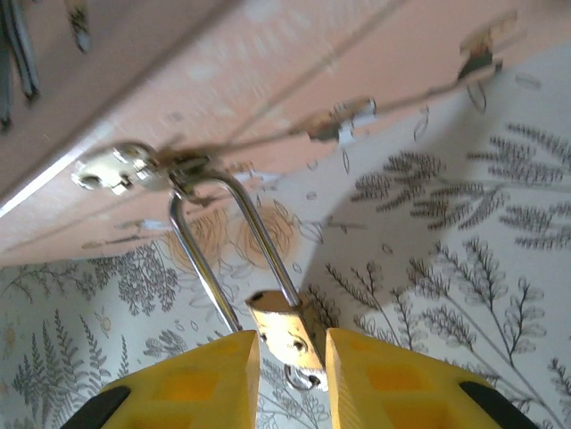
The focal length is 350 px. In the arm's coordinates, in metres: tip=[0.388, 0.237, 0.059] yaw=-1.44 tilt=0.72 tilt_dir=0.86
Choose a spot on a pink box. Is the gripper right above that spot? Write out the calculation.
Pink box: pixel (268, 63)
Spot straight below the gripper: (350, 315)
Error right in the picture ≈ 0.013 m, after correcting for the viewing angle (in raw pixels, the point is left of the landing spot)
Error up in the picture ≈ 0.062 m
Picture right, in the arm's axes = (cos(yaw), sin(yaw)) = (cos(-1.44), sin(-1.44)) = (0.130, -0.991)
Picture up, in the arm's axes = (-sin(yaw), cos(yaw)) = (0.991, 0.130)
Move = error right × picture right + error up × picture up = 0.013 × (0.130, -0.991) + 0.062 × (0.991, 0.130) = (0.063, -0.005) m
Goal = tip + move = (0.388, 0.237) + (0.063, -0.005) = (0.451, 0.232) m
Length of the move = √(0.063² + (-0.005)²) = 0.063 m
Lined up (within 0.02 m)? 0.063 ≥ 0.02, so no
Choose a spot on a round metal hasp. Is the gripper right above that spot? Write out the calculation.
Round metal hasp: pixel (116, 168)
Spot straight below the gripper: (350, 315)
Error right in the picture ≈ -0.028 m
Error up in the picture ≈ 0.046 m
Picture right, in the arm's axes = (cos(yaw), sin(yaw)) = (cos(-1.44), sin(-1.44)) = (0.130, -0.991)
Picture up, in the arm's axes = (-sin(yaw), cos(yaw)) = (0.991, 0.130)
Move = error right × picture right + error up × picture up = -0.028 × (0.130, -0.991) + 0.046 × (0.991, 0.130) = (0.042, 0.034) m
Goal = tip + move = (0.388, 0.237) + (0.042, 0.034) = (0.430, 0.271) m
Length of the move = √(0.042² + 0.034²) = 0.054 m
Lined up (within 0.02 m)? 0.054 ≥ 0.02, so no
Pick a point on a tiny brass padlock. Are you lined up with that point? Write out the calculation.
Tiny brass padlock: pixel (290, 335)
Spot straight below the gripper: (350, 315)
Error right in the picture ≈ -0.016 m
Error up in the picture ≈ -0.005 m
Picture right, in the arm's axes = (cos(yaw), sin(yaw)) = (cos(-1.44), sin(-1.44)) = (0.130, -0.991)
Picture up, in the arm's axes = (-sin(yaw), cos(yaw)) = (0.991, 0.130)
Move = error right × picture right + error up × picture up = -0.016 × (0.130, -0.991) + (-0.005) × (0.991, 0.130) = (-0.007, 0.015) m
Goal = tip + move = (0.388, 0.237) + (-0.007, 0.015) = (0.381, 0.252) m
Length of the move = √((-0.007)² + 0.015²) = 0.017 m
Lined up (within 0.02 m)? 0.017 < 0.02, so yes
